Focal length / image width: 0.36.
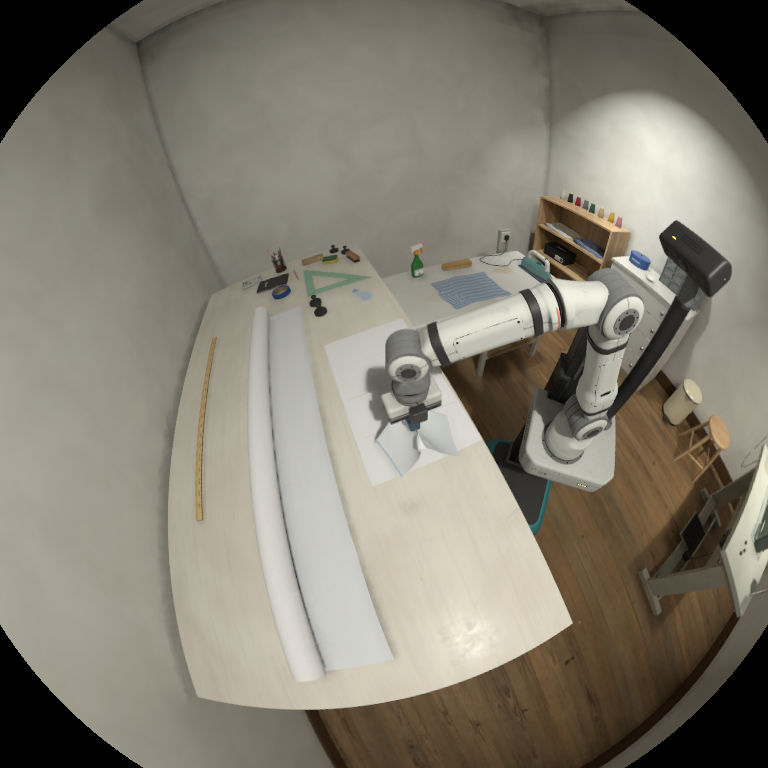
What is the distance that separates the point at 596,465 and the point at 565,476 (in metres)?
0.121

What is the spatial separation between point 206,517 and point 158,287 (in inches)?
48.32

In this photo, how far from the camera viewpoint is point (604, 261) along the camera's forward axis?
1.631m

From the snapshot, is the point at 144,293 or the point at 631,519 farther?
the point at 631,519

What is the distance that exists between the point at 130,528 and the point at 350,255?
1.775 m

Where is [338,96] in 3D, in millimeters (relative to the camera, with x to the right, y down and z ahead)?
(-337, -2132, 1195)

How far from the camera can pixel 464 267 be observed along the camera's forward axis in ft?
5.538

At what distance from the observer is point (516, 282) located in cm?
153.6

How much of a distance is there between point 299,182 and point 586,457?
2454mm

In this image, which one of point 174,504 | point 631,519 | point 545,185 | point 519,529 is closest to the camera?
point 519,529

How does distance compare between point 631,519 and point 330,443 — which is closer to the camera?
point 330,443

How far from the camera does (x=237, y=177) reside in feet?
4.772

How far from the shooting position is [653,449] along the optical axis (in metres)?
1.343

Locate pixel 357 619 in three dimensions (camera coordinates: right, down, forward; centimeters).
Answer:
(-6.7, 59.2, 50.6)

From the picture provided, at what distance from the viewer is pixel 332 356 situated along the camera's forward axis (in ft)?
3.538

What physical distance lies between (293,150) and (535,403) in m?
2.278

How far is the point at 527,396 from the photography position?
183.9 cm

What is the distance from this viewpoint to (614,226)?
1487mm

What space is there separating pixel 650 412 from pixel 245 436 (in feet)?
9.321

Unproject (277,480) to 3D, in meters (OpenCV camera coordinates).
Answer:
(-0.322, 0.292, 0.749)

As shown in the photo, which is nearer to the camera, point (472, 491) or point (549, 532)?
point (472, 491)

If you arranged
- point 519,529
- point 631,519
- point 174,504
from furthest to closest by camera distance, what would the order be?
point 631,519
point 174,504
point 519,529

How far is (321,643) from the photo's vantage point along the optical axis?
0.463 metres
